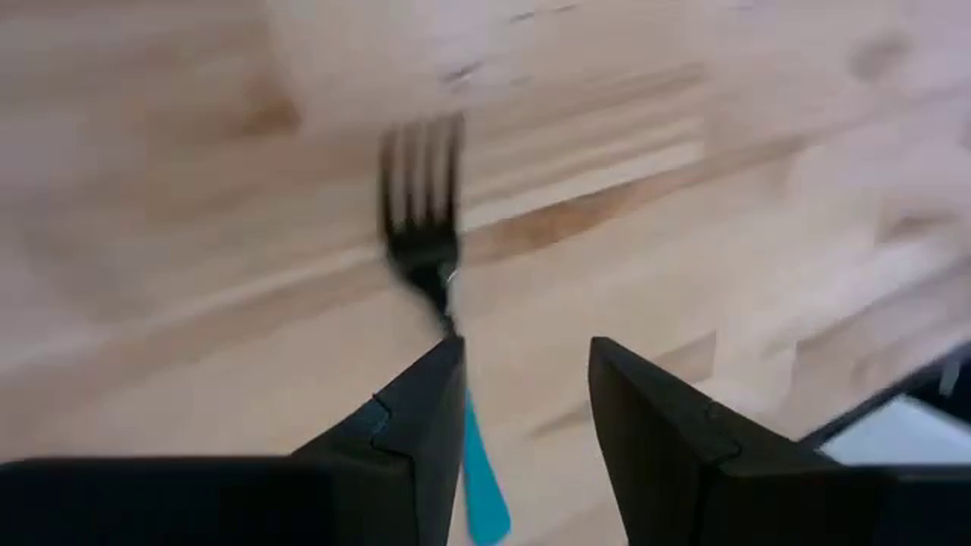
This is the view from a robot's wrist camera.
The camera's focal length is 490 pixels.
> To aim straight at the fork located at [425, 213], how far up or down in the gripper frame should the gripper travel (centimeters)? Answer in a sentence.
The gripper's vertical error to the fork located at [425, 213], expressed in its own frame, is 1.9 cm up.
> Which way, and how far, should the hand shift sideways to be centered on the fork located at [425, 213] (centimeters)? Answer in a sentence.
Centering the tool tip on the fork located at [425, 213] calls for a sideways translation of 3.2 cm to the left.
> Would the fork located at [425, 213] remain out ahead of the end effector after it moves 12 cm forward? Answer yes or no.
No
